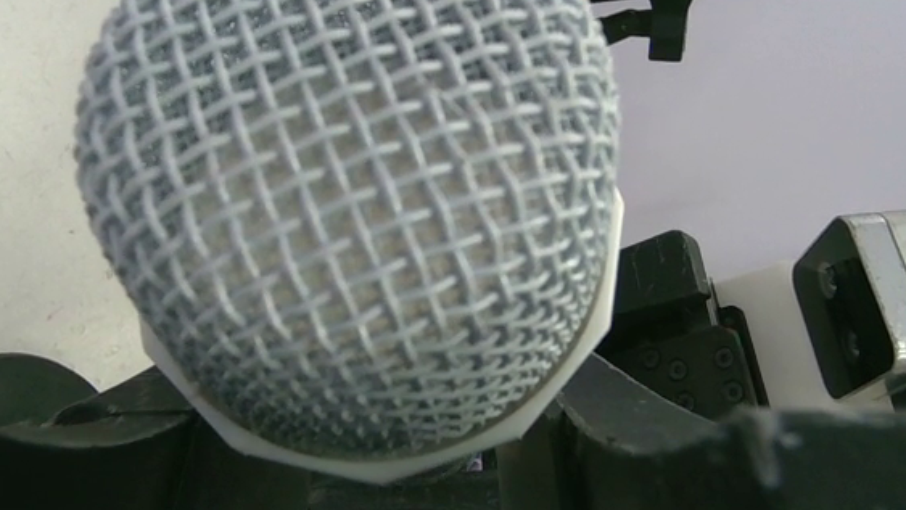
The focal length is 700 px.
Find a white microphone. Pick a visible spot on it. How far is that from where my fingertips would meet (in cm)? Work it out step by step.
Where the fingertips would meet: at (406, 282), depth ≈ 14.9 cm
White microphone: at (346, 150), depth ≈ 6.6 cm
Forward = object depth - fingertip depth = 6.6 - 14.9 = -8.3 cm
Right of the fingertips ≈ -0.3 cm
Down from the fingertips ≈ -2.2 cm
Straight-line distance = √(forward² + right² + down²) = √((-8.3)² + (-0.3)² + (-2.2)²) = 8.6 cm
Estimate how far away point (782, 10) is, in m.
0.727
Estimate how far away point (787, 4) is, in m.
0.722
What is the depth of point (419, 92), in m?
0.066
